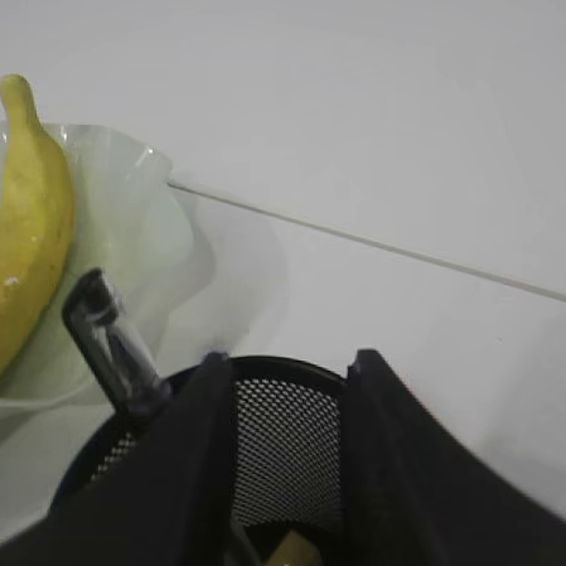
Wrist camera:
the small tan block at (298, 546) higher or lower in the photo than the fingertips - lower
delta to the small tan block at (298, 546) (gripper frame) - 0cm to the right, 10cm down and 5cm forward
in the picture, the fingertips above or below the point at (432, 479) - above
